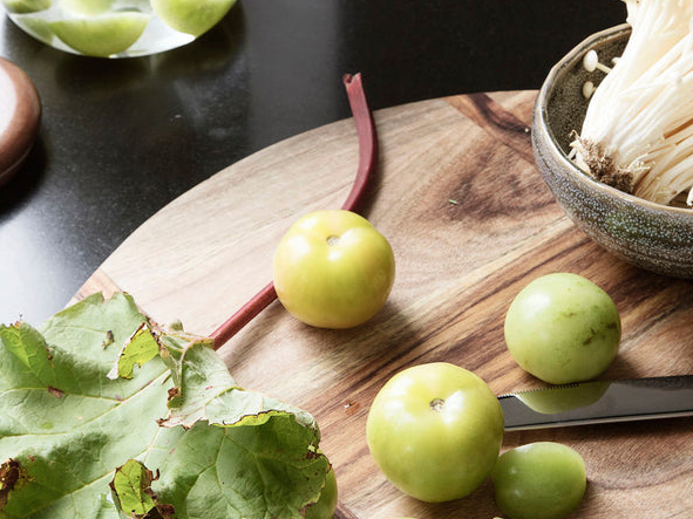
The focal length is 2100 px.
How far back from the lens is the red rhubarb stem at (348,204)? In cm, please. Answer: 90.2 centimetres
